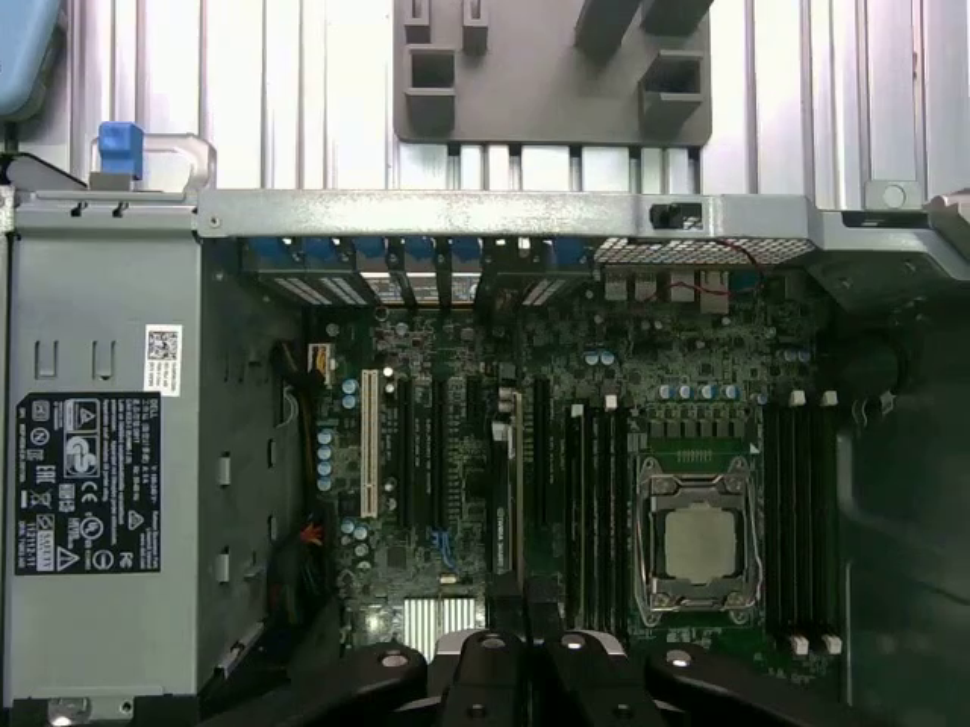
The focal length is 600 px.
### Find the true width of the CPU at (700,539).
The CPU at (700,539): about 0.044 m.

